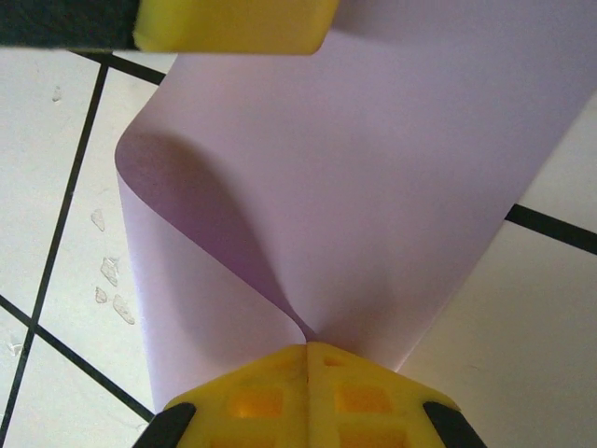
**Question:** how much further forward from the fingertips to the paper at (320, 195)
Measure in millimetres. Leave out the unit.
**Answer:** 20

